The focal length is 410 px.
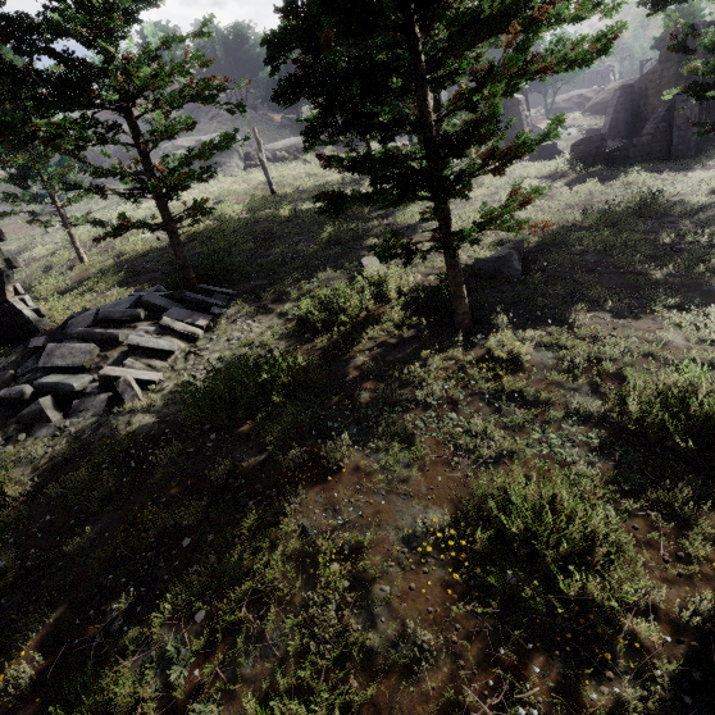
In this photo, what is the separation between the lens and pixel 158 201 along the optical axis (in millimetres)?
12329

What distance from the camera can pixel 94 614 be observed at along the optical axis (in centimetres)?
508

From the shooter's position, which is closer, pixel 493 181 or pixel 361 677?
pixel 361 677

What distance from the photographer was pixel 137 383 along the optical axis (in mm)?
9308

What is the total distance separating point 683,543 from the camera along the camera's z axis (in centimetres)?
442

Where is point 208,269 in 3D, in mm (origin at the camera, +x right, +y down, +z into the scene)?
(-5505, -3263, 15126)

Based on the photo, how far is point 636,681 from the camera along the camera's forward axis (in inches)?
139

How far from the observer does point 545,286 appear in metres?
9.84

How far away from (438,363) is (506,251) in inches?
208

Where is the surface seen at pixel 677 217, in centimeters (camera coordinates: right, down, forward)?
(1052, -463, 1310)

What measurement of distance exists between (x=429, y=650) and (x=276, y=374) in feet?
16.2

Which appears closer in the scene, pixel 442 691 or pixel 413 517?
pixel 442 691

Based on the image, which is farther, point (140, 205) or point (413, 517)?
point (140, 205)

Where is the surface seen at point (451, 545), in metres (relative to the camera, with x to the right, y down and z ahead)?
(1.04, 2.05, 4.57)

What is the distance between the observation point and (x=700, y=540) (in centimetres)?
439

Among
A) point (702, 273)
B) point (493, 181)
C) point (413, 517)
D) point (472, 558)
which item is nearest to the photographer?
point (472, 558)

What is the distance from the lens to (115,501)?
664 cm

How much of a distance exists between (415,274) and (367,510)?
24.6ft

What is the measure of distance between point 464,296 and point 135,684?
24.2ft

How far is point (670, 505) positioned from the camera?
4.76 meters

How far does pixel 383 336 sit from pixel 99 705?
22.4ft

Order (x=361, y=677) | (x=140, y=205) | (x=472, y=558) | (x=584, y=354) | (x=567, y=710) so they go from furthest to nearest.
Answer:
(x=140, y=205) → (x=584, y=354) → (x=472, y=558) → (x=361, y=677) → (x=567, y=710)

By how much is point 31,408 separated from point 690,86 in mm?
21514
